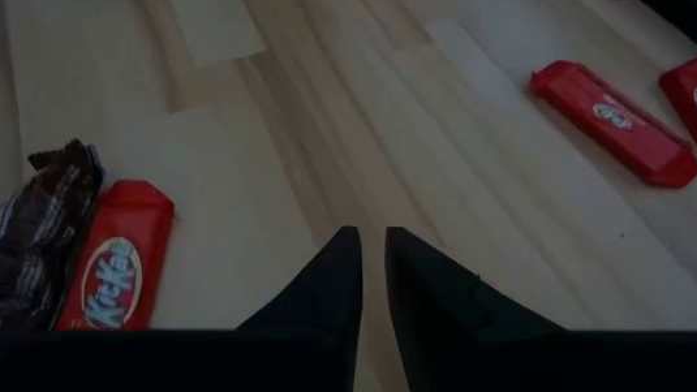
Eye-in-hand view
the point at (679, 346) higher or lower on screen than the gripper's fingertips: lower
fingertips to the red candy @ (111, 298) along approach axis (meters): 0.04
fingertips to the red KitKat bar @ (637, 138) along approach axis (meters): 0.11
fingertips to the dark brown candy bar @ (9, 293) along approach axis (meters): 0.03
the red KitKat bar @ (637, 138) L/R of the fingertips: right
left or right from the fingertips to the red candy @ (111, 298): left
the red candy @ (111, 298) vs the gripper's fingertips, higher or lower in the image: lower
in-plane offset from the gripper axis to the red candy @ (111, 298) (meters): left: 0.10, down: 0.05
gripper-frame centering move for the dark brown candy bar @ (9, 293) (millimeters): left: 127, down: 37
